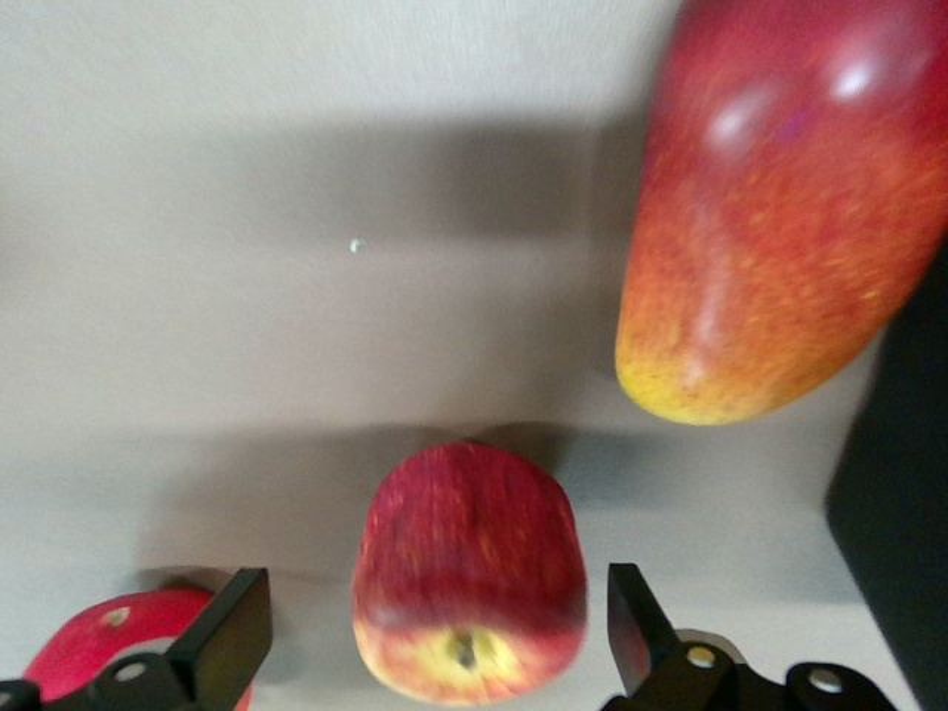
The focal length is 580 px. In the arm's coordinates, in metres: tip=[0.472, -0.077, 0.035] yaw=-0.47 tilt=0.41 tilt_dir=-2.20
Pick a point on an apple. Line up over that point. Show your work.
Apple: at (468, 581)
Where the gripper would land: (442, 578)
Gap right in the image ≈ 0.010 m
Gap up in the image ≈ 0.021 m
Image right, in the arm's axes = (cos(yaw), sin(yaw)) = (cos(-0.47), sin(-0.47)) = (0.892, -0.453)
Image up, in the arm's axes = (-sin(yaw), cos(yaw)) = (0.453, 0.892)
Move = gap right × image right + gap up × image up = 0.010 × (0.892, -0.453) + 0.021 × (0.453, 0.892) = (0.018, 0.014) m
New position = tip + move = (0.472, -0.077) + (0.018, 0.014) = (0.490, -0.063) m
Length of the move = √(0.018² + 0.014²) = 0.023 m
Already lined up (within 0.02 m)? 0.023 ≥ 0.02, so no
